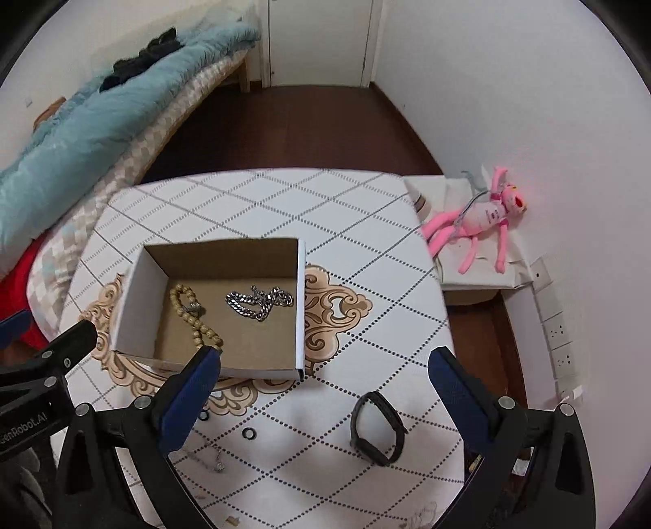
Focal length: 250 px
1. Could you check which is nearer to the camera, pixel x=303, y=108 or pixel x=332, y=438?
pixel x=332, y=438
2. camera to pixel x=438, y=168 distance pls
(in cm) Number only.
103.9
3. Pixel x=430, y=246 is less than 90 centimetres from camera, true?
Yep
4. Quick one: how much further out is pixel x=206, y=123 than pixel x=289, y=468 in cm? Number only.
111.1
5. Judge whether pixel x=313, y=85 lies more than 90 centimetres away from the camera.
Yep
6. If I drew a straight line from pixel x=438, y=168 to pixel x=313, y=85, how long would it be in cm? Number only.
142.5
